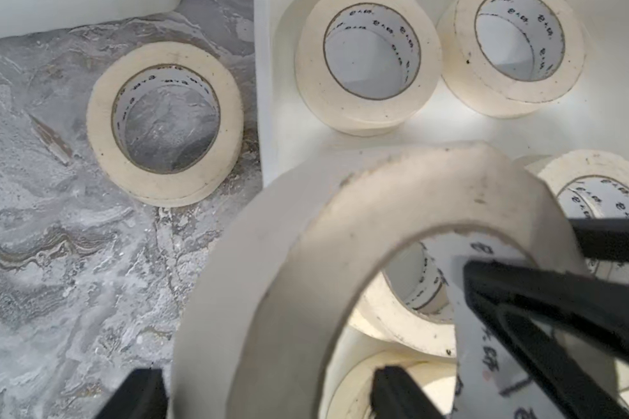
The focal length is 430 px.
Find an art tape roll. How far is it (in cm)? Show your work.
Location: (165, 64)
Endpoints: (115, 183), (218, 61)
Apparent size = √((218 - 115)² + (183 - 61)²) = 160 px
Real size ≈ 11.4 cm
Depth = focal length · real size / apparent size = 430 · 11.4 / 160 = 30.6 cm
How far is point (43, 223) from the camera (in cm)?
32.6
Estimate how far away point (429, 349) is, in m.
0.262
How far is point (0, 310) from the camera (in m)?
0.309
